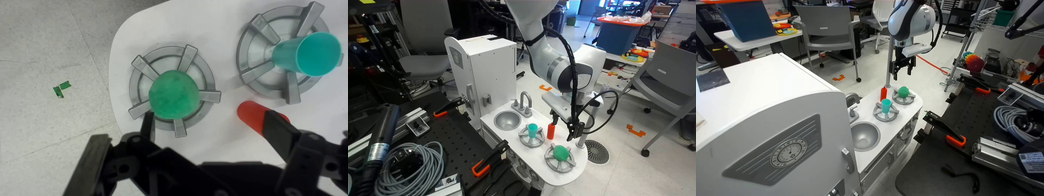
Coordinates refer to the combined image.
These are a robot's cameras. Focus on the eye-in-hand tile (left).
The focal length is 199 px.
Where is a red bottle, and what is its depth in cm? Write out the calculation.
Position in the image: (250, 116)
Edges: (248, 125), (258, 104)
Span in the image = √((258 − 248)² + (125 − 104)²) = 23 px
True span ≈ 3.3 cm
Depth = focal length × true span / span in the image = 199 × 3.3 / 23 = 28.6 cm
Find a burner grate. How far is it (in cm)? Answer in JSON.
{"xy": [210, 95], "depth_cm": 28.6}
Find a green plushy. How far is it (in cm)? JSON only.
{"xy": [174, 94], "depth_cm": 26.9}
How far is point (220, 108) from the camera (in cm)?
31.0
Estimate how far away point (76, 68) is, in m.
0.78
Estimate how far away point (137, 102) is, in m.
0.31
